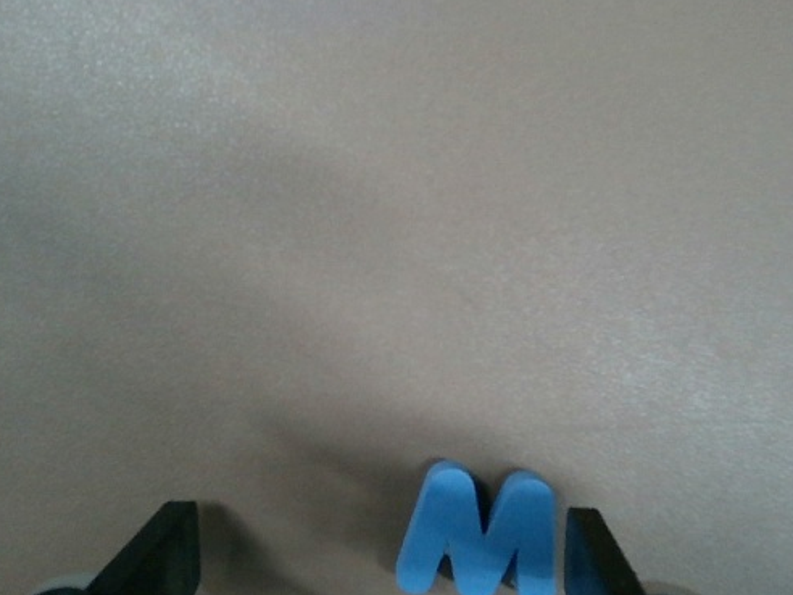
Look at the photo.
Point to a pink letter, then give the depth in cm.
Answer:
I can't find the pink letter in this picture.
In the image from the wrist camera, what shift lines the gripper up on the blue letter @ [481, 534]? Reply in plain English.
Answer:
Adjust 2.4 cm right and 0.9 cm up.
